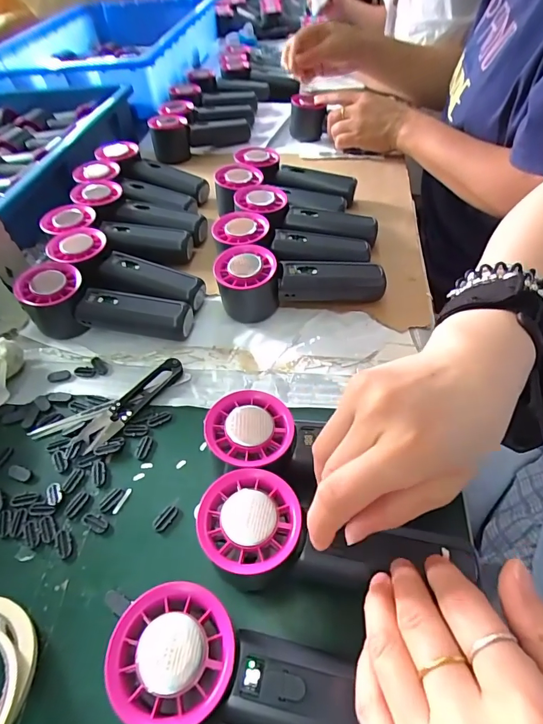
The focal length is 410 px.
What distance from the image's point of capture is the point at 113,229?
445mm

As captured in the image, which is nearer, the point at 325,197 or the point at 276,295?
the point at 276,295

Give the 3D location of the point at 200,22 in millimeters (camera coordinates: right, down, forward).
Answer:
(-173, -822, 981)

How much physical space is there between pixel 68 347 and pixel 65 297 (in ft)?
0.17

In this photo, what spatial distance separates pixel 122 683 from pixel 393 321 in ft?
1.08

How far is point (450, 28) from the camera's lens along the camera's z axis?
702 millimetres

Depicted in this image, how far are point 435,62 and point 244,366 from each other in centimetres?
71.3

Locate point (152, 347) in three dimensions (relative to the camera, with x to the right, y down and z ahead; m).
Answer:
(-0.112, -0.013, 0.381)

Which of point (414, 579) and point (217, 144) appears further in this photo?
point (217, 144)

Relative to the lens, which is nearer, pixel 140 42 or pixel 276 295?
pixel 276 295

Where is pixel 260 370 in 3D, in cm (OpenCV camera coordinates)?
(-1.0, 0.8, 35.7)

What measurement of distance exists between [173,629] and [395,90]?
2.869ft

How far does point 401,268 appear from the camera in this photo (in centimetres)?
43.3

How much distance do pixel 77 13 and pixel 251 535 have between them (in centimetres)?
144.8

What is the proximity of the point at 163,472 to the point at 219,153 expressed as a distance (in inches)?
21.45

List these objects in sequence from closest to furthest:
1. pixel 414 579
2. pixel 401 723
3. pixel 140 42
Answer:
pixel 401 723 → pixel 414 579 → pixel 140 42

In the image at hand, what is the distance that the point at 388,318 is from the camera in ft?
1.28

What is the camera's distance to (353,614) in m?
0.24

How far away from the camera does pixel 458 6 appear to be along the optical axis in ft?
2.55

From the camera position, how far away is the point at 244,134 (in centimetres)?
66.4

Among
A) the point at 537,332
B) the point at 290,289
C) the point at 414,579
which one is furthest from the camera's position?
the point at 290,289

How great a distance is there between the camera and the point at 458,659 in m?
0.15

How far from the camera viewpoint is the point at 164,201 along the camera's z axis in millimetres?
492
